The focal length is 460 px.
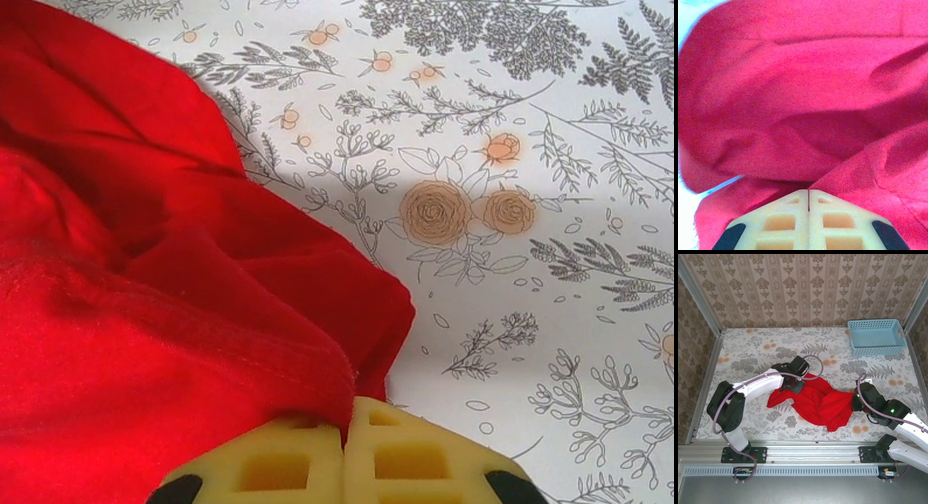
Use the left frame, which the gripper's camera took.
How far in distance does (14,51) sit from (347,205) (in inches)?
9.80

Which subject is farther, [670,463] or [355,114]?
[355,114]

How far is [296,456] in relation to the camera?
7.1 centimetres

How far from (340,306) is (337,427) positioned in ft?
0.485

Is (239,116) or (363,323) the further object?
(239,116)

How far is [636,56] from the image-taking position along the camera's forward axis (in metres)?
0.269

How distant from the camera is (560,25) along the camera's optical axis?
28.0cm

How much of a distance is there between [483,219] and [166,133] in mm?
198

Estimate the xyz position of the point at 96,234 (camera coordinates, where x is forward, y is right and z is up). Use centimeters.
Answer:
(24.8, -13.2, 1.0)

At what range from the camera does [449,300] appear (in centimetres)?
24.4

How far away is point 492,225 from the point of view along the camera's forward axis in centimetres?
25.2

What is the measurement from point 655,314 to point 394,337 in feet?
0.441

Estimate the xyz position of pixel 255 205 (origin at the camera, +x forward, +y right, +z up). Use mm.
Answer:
(254, -45, 26)

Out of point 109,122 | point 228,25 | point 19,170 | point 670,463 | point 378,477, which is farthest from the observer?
point 228,25

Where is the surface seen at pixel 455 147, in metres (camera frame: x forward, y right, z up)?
(0.267, 0.070, 0.061)

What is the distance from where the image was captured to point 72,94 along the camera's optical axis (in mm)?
291

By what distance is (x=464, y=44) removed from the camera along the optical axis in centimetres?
28.4

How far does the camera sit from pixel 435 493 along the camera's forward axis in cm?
5.9

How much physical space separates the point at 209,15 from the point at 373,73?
0.125 m

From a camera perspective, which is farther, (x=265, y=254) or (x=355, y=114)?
(x=355, y=114)

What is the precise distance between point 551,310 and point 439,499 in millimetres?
204

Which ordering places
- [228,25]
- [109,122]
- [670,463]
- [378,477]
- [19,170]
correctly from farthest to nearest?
[228,25]
[109,122]
[19,170]
[670,463]
[378,477]

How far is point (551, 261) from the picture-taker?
0.243 m
